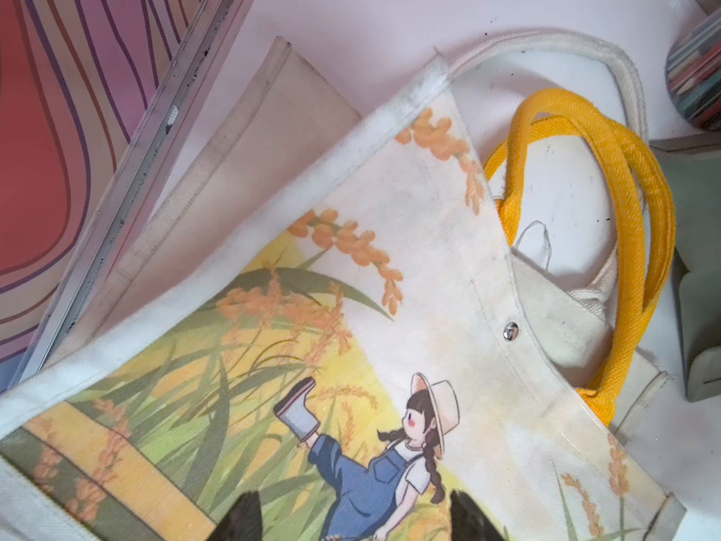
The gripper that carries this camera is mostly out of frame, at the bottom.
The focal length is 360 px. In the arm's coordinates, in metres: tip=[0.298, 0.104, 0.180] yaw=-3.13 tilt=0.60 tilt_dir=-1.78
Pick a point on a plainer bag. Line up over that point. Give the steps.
Plainer bag: pixel (269, 129)
Going straight down, the gripper lands at: (323, 439)
Error right in the image ≈ -0.034 m
Error up in the image ≈ 0.174 m
Image right, in the arm's axes = (cos(yaw), sin(yaw)) = (cos(-3.13), sin(-3.13)) = (-1.000, -0.012)
Image up, in the arm's axes = (-sin(yaw), cos(yaw)) = (0.012, -1.000)
Move = error right * image right + error up * image up = -0.034 * (-1.000, -0.012) + 0.174 * (0.012, -1.000) = (0.036, -0.174) m
Target = tip + move = (0.298, 0.104) + (0.036, -0.174) = (0.334, -0.070) m
Distance to move = sqrt(0.036^2 + (-0.174)^2) = 0.178 m
Already lined up (within 0.02 m)? 0.178 >= 0.02, so no
